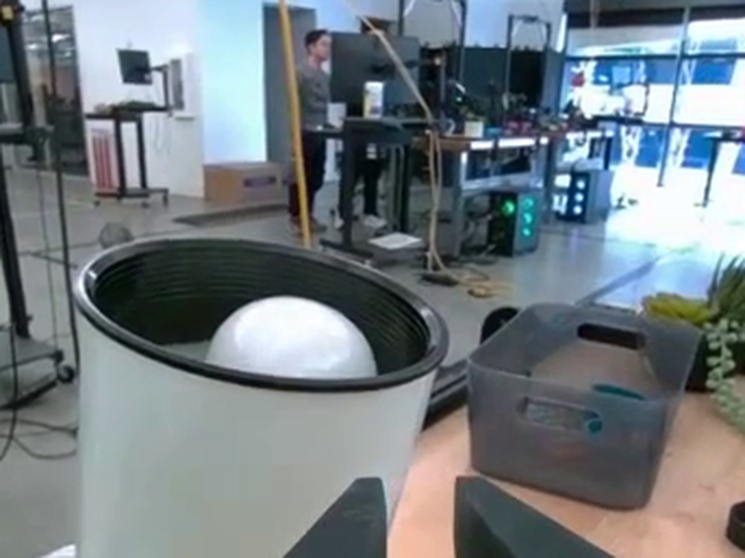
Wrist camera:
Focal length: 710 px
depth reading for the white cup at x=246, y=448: 0.168 m
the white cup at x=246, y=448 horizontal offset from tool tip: Left 0.035 m
